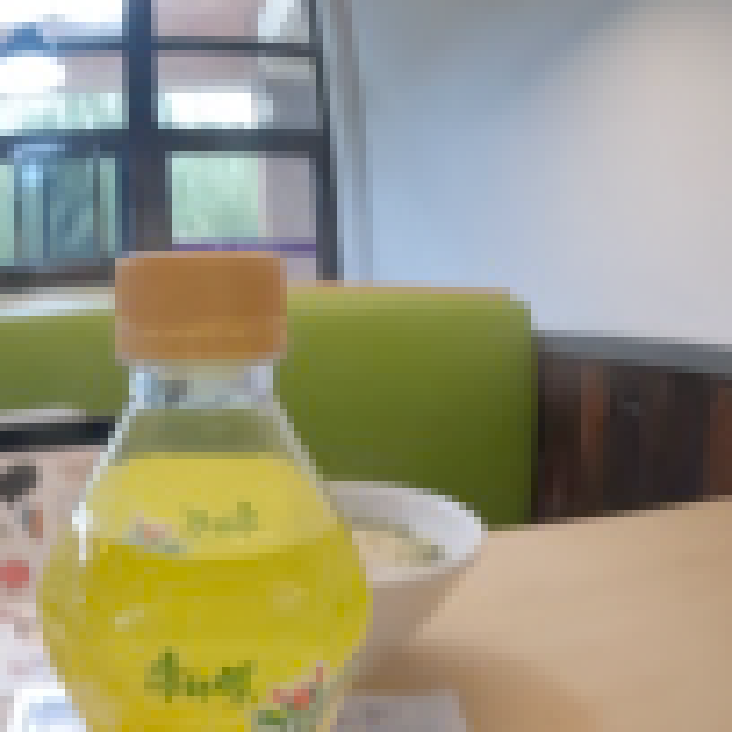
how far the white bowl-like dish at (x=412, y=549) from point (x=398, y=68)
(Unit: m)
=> 2.62 meters.
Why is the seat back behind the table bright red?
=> The seat back isn't red; it is green.
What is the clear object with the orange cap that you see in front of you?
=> A bottle of yellow drink
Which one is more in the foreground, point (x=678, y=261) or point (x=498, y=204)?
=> Point (x=678, y=261).
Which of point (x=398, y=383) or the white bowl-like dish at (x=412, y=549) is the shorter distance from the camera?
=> The white bowl-like dish at (x=412, y=549).
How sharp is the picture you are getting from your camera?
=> The picture is blurry and low in detail, so small markings are hard to read.
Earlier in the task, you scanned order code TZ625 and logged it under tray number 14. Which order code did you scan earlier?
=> TZ625
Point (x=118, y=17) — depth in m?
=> 2.81 meters.
